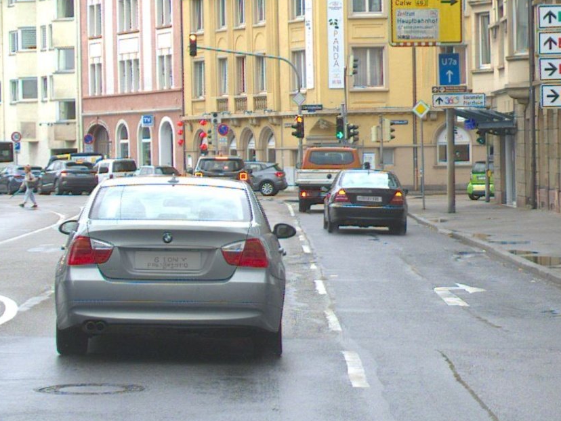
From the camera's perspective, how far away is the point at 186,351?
16.9 metres

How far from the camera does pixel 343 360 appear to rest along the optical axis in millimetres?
17249

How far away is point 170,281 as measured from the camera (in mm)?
16781

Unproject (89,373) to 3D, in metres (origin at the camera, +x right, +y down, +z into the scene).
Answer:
(-1.34, 1.14, 16.34)

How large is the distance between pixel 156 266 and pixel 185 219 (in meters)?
0.40

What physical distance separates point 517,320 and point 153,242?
22.2 feet

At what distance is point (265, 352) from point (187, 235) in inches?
47.1

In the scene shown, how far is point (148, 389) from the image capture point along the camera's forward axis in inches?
604

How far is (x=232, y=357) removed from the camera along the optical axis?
17607 mm

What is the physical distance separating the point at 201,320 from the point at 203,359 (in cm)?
42

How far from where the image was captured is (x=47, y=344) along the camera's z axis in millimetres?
19103

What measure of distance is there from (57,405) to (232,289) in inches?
109

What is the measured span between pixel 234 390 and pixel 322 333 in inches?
149

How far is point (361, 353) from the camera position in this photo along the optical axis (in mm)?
18108

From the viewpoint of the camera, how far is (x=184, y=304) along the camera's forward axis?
16.7 m

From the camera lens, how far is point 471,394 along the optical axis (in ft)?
49.4

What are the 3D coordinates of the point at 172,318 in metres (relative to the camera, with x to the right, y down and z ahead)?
(-0.77, 0.77, 16.68)

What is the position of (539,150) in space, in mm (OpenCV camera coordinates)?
(7710, -1791, 68837)
